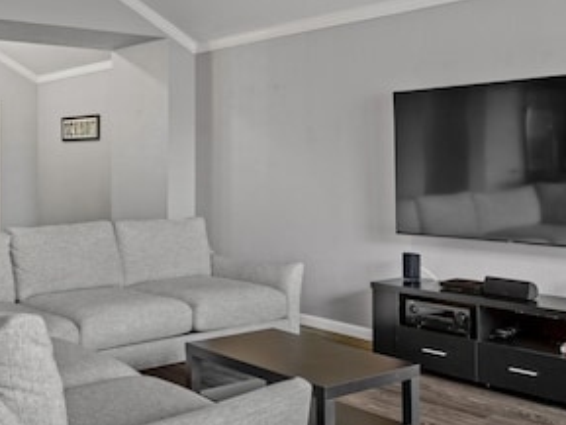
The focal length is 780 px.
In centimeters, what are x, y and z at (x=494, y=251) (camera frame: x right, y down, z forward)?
(118, 21, 467)

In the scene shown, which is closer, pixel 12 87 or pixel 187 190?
pixel 187 190

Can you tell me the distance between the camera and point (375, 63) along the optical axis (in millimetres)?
5199

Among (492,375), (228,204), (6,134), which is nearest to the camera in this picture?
(492,375)

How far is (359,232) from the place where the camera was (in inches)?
211

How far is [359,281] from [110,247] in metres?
1.74

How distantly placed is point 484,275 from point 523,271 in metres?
0.24

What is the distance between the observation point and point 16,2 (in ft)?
17.4

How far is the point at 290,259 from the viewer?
19.2 ft

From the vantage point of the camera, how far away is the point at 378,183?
522cm

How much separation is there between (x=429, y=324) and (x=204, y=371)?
1397mm

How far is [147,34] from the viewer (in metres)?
6.18

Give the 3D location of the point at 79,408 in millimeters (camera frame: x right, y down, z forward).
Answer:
(-637, 611, 2432)

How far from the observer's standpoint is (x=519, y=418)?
12.7ft

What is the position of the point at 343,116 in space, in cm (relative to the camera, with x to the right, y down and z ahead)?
(40, -66, 541)

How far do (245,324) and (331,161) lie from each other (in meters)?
1.59

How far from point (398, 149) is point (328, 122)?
0.75m

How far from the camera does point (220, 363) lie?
10.5 feet

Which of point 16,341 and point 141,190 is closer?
point 16,341

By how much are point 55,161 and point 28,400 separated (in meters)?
7.21

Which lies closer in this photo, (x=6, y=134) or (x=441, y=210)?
(x=441, y=210)

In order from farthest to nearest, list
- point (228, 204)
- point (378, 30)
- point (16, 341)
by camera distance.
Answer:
point (228, 204) → point (378, 30) → point (16, 341)

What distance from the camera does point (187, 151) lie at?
648 centimetres
